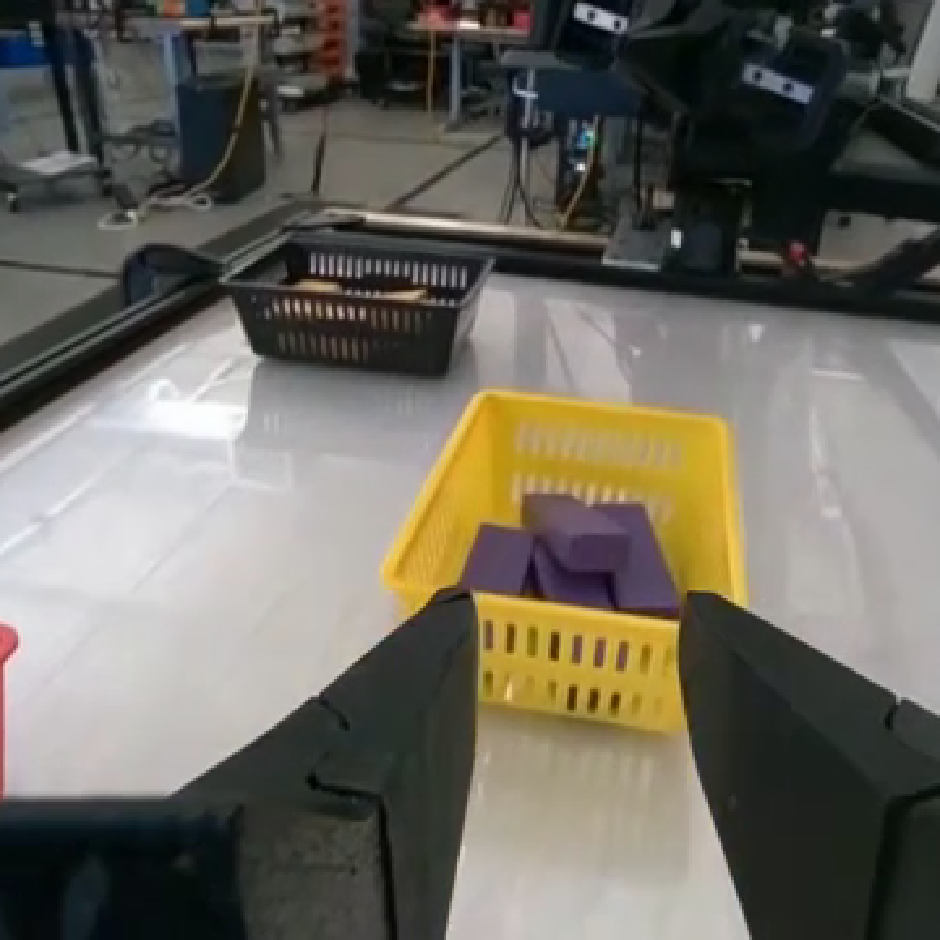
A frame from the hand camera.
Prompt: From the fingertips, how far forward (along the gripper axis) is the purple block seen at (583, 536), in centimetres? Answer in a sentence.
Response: For the fingertips to be even with the purple block seen at (583, 536), the arm must advance 20.4 centimetres.

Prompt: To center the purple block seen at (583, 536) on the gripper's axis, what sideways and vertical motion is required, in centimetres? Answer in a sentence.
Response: In the gripper's frame, pointing the fingers straight at the purple block seen at (583, 536) calls for a shift of 1.9 centimetres right and 7.8 centimetres down.

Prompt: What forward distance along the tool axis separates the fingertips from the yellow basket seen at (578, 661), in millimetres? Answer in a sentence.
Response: The approach depth from the fingertips to the yellow basket seen at (578, 661) is about 144 millimetres.

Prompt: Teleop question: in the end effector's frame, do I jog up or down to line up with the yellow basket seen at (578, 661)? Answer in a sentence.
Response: For pointing at the yellow basket seen at (578, 661), the required vertical shift in the gripper's frame is down.

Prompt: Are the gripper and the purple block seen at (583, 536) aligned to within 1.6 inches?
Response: No.

